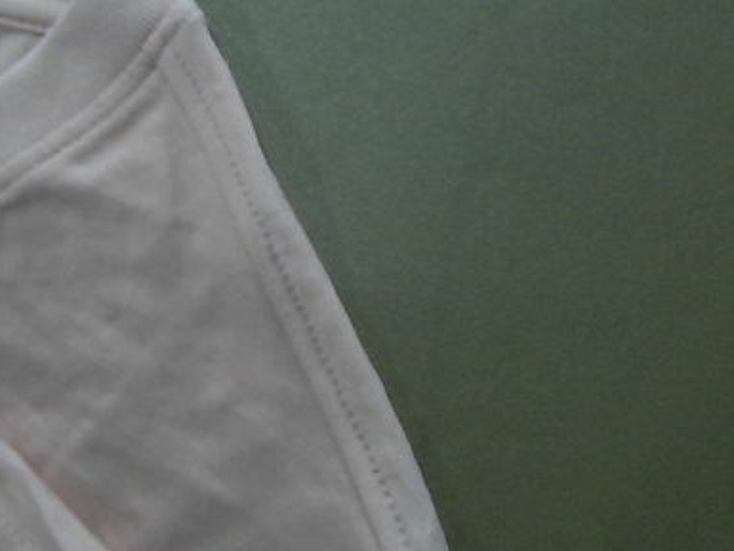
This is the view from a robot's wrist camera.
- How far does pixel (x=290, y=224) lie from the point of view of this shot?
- 166 mm
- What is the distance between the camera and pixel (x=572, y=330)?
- 164 mm
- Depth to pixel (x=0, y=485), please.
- 159 mm
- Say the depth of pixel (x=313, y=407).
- 162 mm
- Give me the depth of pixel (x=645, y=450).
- 161 mm
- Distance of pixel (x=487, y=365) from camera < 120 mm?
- no
